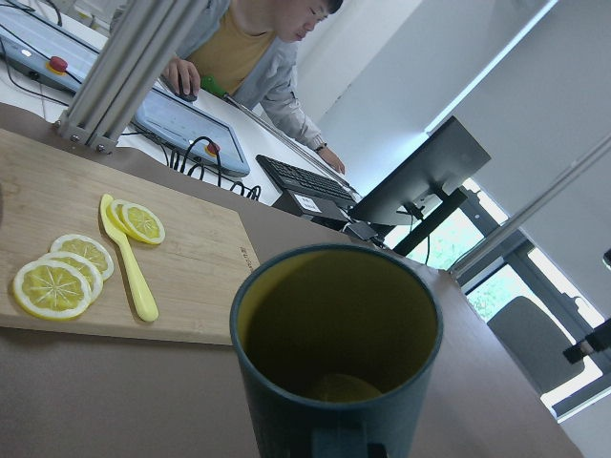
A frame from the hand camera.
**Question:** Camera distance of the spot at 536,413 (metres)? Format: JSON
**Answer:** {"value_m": 1.100}

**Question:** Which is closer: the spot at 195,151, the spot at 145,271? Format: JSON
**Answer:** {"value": "spot at 145,271"}

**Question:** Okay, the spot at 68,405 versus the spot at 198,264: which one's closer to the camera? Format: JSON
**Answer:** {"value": "spot at 68,405"}

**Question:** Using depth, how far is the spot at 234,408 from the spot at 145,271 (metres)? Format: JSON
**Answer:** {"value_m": 0.167}

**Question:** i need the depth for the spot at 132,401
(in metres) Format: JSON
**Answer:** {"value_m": 0.370}

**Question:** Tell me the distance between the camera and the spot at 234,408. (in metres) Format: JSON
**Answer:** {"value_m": 0.441}

